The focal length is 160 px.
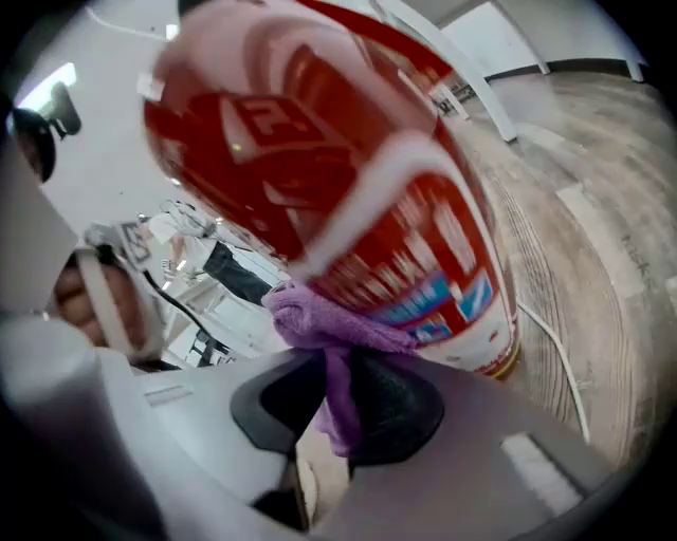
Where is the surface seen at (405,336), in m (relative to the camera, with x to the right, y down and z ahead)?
(0.040, 0.045, 0.094)

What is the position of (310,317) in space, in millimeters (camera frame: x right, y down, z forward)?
(-19, 30, 91)

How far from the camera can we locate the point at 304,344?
0.093 meters

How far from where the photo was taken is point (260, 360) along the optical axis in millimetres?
70

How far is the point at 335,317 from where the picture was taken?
92 mm

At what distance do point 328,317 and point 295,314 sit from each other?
0.065 ft

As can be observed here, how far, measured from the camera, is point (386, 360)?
0.079 metres

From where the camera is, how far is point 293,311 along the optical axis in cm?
9.2

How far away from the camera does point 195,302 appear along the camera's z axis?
957 millimetres

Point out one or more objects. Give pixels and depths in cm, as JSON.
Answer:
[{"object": "bunched purple cloth", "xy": [330, 320], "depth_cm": 9.2}]

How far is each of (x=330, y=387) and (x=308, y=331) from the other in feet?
0.134

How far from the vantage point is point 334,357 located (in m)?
0.093

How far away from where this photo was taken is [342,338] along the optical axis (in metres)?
0.094
